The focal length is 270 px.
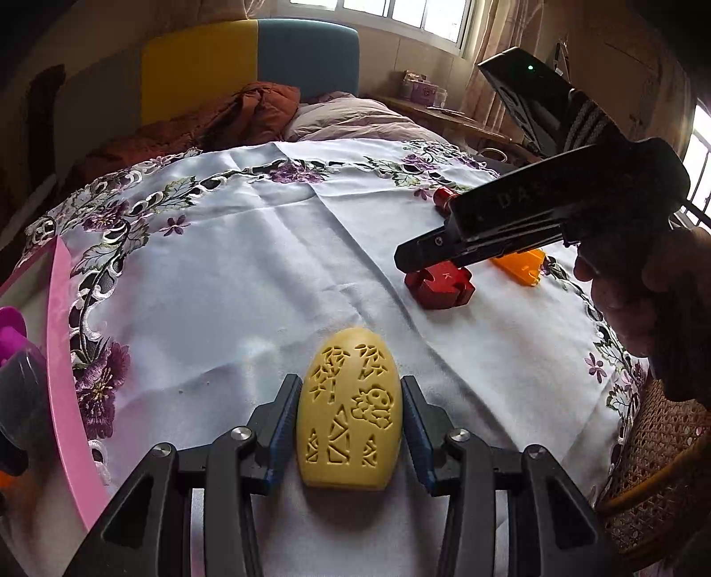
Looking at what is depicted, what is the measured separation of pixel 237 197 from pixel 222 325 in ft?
0.504

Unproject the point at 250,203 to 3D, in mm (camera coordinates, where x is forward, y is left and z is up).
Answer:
(227, 91, 98)

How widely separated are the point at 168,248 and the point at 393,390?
0.188 metres

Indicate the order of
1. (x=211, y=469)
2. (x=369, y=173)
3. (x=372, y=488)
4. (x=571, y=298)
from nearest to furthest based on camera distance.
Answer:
(x=211, y=469) < (x=372, y=488) < (x=571, y=298) < (x=369, y=173)

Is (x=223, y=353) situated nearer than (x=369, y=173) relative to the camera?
Yes

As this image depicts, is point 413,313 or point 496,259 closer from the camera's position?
point 413,313

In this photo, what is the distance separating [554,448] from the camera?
112 mm

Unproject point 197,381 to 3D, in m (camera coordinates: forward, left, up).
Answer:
(0.116, 0.074, -0.035)

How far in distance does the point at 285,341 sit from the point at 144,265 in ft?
0.429

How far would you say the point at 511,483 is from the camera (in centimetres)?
6.1

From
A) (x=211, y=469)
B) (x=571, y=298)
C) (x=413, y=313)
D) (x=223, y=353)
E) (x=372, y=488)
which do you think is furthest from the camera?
(x=571, y=298)

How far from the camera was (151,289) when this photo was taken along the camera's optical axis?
147 millimetres

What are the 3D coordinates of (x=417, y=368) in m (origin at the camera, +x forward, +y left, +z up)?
(0.141, -0.036, -0.031)

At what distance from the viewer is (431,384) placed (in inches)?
5.33

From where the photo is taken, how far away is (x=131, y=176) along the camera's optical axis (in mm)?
251

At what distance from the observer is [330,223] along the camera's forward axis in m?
0.220

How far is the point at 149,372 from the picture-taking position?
11.3 centimetres

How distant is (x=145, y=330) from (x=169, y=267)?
0.180 ft

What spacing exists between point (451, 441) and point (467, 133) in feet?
3.667

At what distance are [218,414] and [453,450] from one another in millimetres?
98

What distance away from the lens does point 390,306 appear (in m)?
0.169

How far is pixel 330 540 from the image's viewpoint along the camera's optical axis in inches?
3.14

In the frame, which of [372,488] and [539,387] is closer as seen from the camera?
[372,488]
